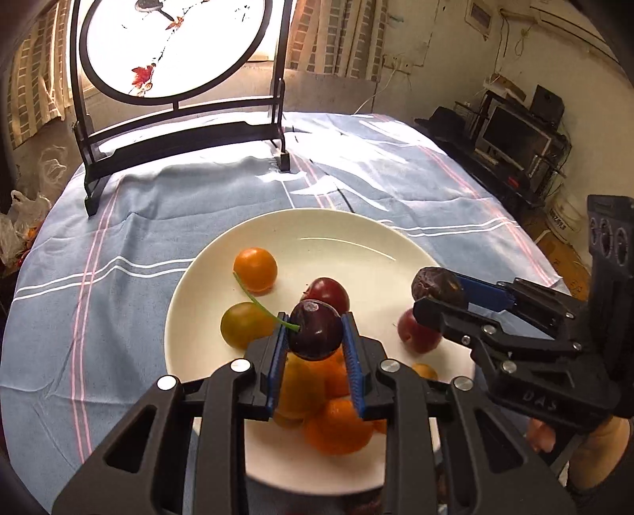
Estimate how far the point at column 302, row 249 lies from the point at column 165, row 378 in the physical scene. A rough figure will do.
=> Close to 19 cm.
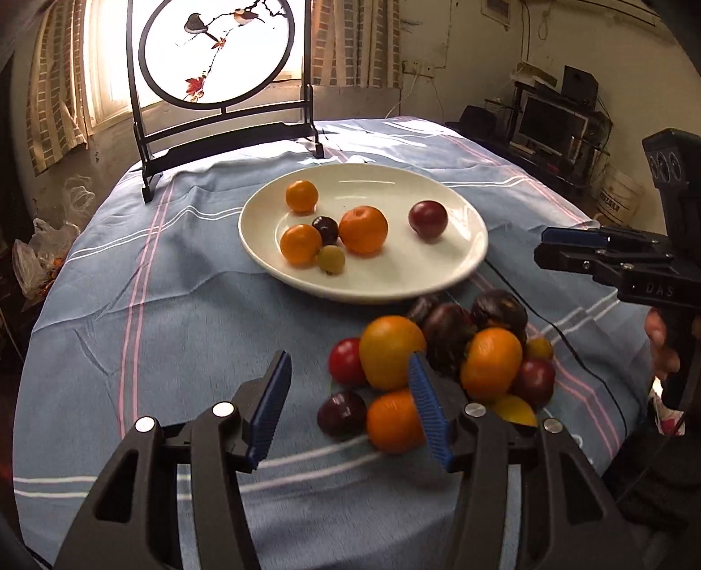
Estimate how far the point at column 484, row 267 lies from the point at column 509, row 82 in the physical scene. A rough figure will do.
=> Close to 175 cm.
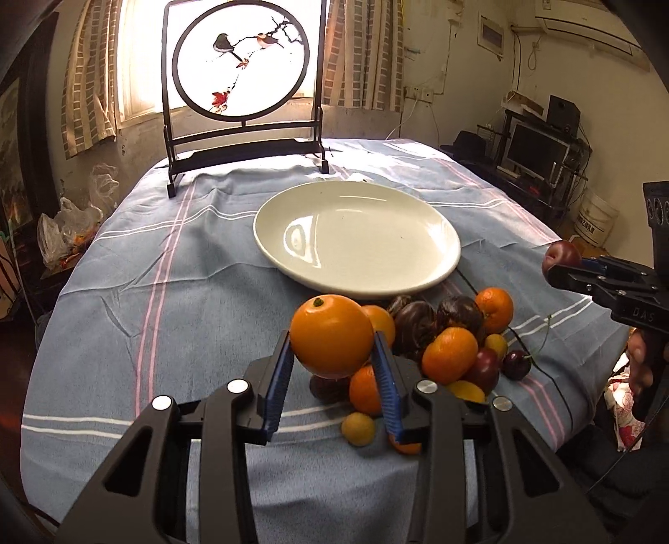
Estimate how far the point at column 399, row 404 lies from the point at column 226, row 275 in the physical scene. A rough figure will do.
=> Close to 24 cm.
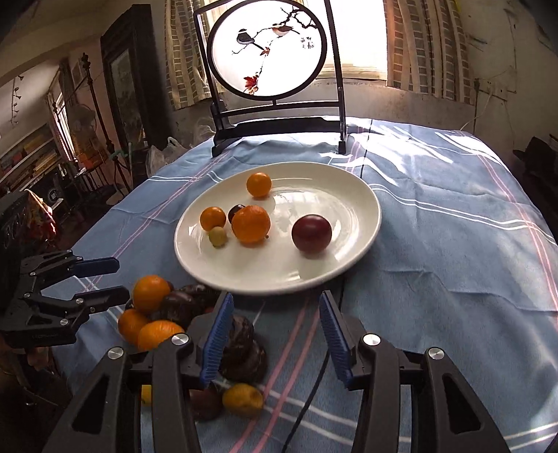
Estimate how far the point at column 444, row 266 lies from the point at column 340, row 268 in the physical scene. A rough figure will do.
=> Close to 13 cm.
